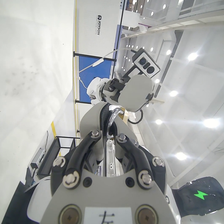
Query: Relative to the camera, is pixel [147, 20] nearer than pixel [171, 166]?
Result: no
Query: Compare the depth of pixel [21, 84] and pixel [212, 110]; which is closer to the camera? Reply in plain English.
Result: Pretty sure it's pixel [21, 84].
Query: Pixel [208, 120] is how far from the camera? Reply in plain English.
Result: I'd estimate 6.05 metres.
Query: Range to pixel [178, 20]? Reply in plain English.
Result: I'd say 6.60 metres.
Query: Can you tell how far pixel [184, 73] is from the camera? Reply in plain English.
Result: It's roughly 7.59 metres from the lens.
